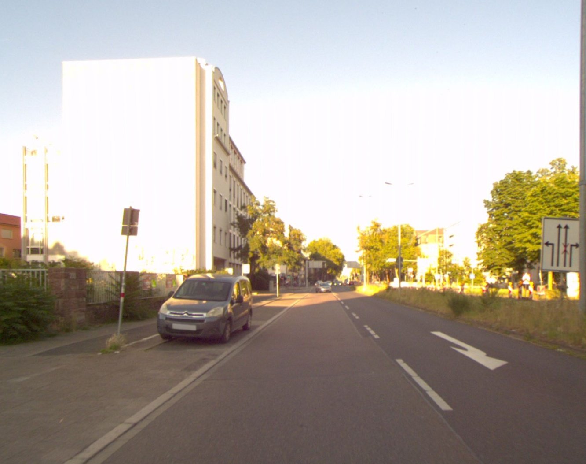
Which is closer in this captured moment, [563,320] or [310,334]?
[563,320]

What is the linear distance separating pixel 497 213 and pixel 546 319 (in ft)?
158

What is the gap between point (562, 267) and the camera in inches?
444

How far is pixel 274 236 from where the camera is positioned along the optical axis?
141 feet

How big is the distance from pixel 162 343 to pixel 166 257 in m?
28.6

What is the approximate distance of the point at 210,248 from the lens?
3882 cm

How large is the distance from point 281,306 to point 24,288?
17921 millimetres

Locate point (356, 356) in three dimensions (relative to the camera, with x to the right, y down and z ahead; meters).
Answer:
(1.41, 2.69, 8.33)

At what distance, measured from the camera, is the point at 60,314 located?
11399 mm

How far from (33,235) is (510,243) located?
2299 inches

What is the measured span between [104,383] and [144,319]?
28.7ft

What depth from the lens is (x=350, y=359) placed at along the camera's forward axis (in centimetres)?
801

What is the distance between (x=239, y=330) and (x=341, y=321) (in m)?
5.53

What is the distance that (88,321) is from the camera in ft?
40.4

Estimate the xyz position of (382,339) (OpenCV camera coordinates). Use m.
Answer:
(2.52, 2.96, 10.68)

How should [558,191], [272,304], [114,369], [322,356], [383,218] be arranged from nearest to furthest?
1. [114,369]
2. [322,356]
3. [272,304]
4. [558,191]
5. [383,218]

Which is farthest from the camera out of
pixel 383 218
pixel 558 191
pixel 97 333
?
pixel 383 218

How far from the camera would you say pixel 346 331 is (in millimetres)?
12552

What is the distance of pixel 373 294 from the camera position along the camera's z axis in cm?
3957

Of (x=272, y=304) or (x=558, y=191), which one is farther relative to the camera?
(x=558, y=191)

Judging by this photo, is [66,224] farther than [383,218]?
No

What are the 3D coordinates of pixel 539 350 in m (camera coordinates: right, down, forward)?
(5.45, 2.59, 8.20)

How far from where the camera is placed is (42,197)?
48.3m
